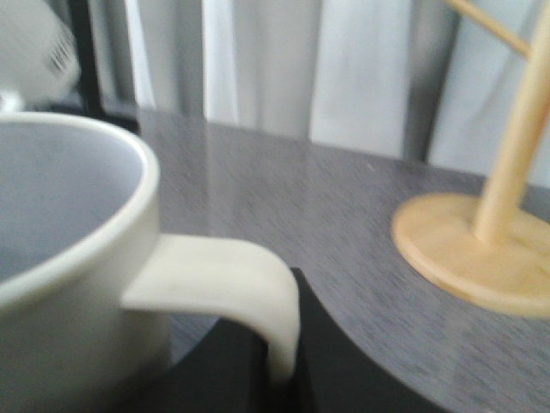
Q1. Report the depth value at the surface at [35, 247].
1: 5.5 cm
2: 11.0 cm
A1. 2

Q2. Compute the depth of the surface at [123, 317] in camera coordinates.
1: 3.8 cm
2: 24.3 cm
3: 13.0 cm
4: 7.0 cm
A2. 4

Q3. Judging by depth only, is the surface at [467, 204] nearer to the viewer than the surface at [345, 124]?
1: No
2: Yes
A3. 2

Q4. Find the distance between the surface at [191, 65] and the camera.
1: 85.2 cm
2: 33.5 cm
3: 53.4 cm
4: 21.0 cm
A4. 3

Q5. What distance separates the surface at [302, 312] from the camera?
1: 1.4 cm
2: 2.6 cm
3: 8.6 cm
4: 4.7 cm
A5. 3

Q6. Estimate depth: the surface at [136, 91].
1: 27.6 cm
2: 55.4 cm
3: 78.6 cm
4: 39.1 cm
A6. 2

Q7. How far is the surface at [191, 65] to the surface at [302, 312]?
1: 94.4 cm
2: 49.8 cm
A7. 2

